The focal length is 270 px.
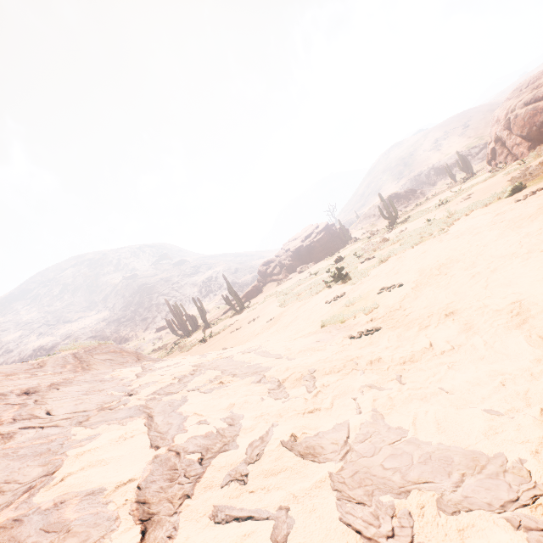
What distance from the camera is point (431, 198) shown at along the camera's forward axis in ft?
108

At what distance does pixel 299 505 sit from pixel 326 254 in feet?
108

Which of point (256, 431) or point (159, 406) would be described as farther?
point (159, 406)

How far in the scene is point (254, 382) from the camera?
2.76 metres

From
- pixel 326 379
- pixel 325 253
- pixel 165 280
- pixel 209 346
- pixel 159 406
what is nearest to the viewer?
pixel 159 406

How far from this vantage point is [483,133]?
57625 millimetres

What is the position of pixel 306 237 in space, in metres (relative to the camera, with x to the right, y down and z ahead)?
(4.67, -4.56, 36.00)

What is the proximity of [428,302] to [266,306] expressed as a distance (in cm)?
1294

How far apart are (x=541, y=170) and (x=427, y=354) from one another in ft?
32.8

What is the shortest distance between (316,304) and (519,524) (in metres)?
8.20

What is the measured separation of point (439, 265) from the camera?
580 cm

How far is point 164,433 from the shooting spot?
5.74ft

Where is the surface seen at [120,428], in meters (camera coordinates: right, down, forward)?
(-1.01, 1.06, 1.82)

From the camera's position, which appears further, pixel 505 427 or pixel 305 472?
pixel 505 427

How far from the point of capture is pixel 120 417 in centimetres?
207

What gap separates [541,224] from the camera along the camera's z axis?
192 inches

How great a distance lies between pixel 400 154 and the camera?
256ft

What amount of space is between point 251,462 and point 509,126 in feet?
86.8

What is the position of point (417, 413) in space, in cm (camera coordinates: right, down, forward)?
(87, 85, 162)

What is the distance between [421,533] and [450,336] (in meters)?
2.49

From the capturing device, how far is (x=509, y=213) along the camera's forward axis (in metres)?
6.79

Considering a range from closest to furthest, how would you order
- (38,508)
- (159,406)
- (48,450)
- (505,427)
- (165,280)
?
1. (38,508)
2. (505,427)
3. (48,450)
4. (159,406)
5. (165,280)

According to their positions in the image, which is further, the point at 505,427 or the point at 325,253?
the point at 325,253
